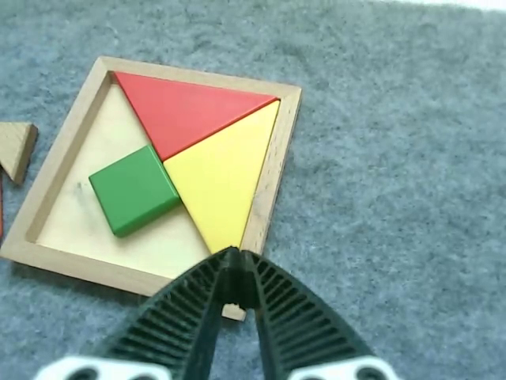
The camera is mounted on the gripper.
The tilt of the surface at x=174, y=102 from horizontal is 0 degrees.
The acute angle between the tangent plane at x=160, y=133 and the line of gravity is 89 degrees.
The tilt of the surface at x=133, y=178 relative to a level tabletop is 1 degree.
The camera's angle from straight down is 24 degrees.
